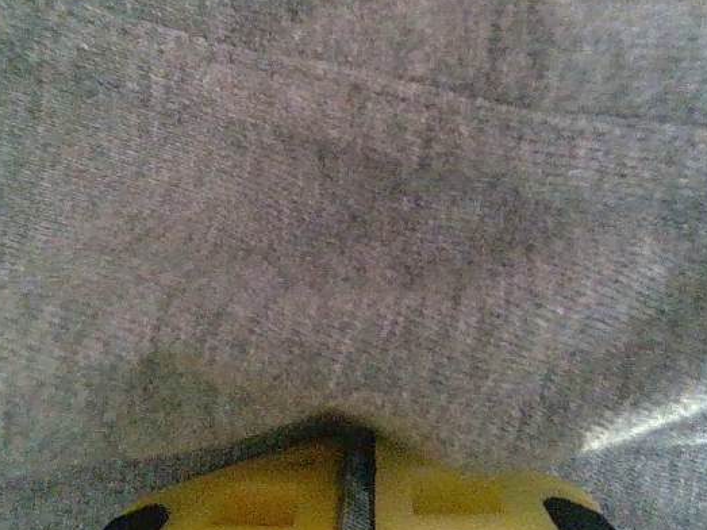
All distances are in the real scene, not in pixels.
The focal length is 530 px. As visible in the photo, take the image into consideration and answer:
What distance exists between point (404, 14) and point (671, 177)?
0.047 meters

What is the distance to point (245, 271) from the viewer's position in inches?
3.15

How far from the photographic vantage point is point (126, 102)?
8.0 centimetres

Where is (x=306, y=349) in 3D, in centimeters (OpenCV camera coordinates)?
(-0.7, 1.2, 7.4)

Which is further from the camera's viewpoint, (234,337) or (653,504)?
(653,504)

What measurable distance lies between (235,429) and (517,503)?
0.039m

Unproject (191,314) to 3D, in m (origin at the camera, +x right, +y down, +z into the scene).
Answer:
(-0.024, 0.007, 0.077)

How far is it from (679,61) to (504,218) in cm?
3.4

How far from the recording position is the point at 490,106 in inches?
3.08

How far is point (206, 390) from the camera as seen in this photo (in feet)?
0.250

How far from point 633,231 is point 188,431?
0.072 meters

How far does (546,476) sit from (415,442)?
0.68 inches

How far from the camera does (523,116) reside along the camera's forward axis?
0.078 meters

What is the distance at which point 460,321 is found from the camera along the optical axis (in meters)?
0.076

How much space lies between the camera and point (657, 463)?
96mm

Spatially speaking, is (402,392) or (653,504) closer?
(402,392)

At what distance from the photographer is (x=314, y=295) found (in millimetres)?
78

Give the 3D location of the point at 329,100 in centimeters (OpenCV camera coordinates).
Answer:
(-0.4, -2.5, 7.9)

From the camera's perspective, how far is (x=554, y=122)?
0.077 metres
